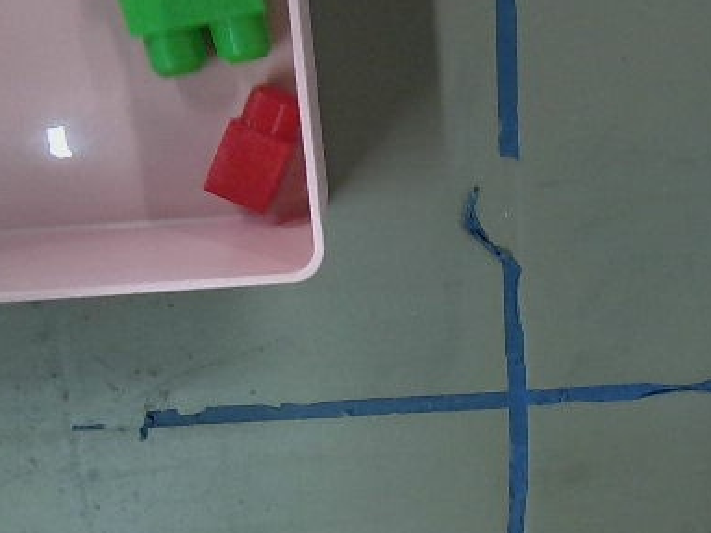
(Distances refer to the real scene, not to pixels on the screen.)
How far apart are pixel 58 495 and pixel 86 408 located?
0.060 m

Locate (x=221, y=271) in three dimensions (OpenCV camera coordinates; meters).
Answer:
(-0.056, 0.002, 0.371)

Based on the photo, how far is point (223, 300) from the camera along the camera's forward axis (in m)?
0.472

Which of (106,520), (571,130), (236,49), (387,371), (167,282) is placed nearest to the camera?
(167,282)

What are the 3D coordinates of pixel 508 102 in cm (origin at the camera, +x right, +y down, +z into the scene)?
(7.7, -8.3, 43.3)

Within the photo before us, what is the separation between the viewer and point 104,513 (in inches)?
20.13

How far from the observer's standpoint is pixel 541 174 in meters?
0.441

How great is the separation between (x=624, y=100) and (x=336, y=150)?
0.148m

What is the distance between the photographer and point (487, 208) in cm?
44.8

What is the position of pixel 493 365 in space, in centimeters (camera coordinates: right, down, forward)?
(7.6, 5.5, 47.0)

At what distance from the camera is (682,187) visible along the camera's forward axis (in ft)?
1.434

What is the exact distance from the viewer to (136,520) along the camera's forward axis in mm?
511

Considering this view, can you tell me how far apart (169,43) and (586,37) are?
199 mm

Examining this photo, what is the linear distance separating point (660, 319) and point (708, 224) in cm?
5.6

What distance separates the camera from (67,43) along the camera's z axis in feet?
1.447

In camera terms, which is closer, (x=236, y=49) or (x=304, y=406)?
(x=236, y=49)

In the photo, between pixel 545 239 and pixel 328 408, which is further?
pixel 328 408

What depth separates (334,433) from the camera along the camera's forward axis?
0.488 meters

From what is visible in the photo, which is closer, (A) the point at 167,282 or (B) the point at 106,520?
(A) the point at 167,282

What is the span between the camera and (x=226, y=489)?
0.502 meters

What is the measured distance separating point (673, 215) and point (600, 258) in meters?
0.043

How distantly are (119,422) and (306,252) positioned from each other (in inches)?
7.24

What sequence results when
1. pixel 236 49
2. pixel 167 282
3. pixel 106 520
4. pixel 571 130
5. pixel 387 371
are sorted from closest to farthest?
1. pixel 167 282
2. pixel 236 49
3. pixel 571 130
4. pixel 387 371
5. pixel 106 520
